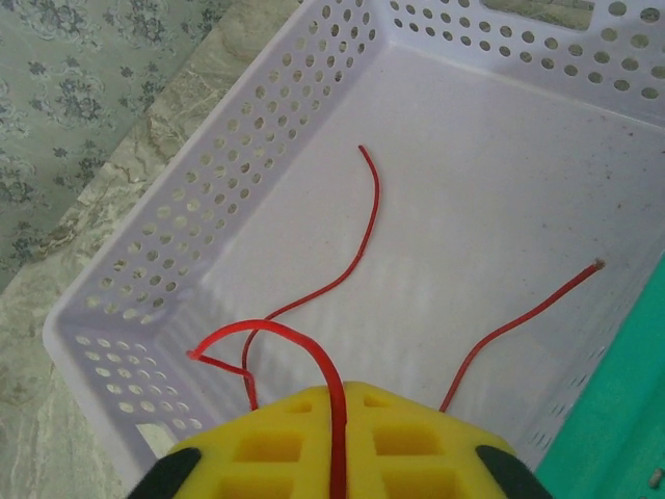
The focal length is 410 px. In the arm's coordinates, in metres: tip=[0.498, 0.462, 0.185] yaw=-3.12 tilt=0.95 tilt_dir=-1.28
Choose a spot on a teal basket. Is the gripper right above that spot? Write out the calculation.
Teal basket: pixel (606, 452)
Spot straight below the gripper: (433, 428)
Gap right in the picture ~ 0.061 m
Gap up in the picture ~ -0.012 m
Picture right, in the arm's axes = (cos(yaw), sin(yaw)) = (cos(-3.12), sin(-3.12)) = (-1.000, -0.022)
Picture up, in the arm's axes = (-sin(yaw), cos(yaw)) = (0.022, -1.000)
Move = gap right * picture right + gap up * picture up = 0.061 * (-1.000, -0.022) + (-0.012) * (0.022, -1.000) = (-0.061, 0.011) m
Target = tip + move = (0.498, 0.462) + (-0.061, 0.011) = (0.437, 0.473) m
Length of the move = sqrt((-0.061)**2 + 0.011**2) = 0.062 m
Lined up (within 0.02 m)? 0.062 >= 0.02, so no
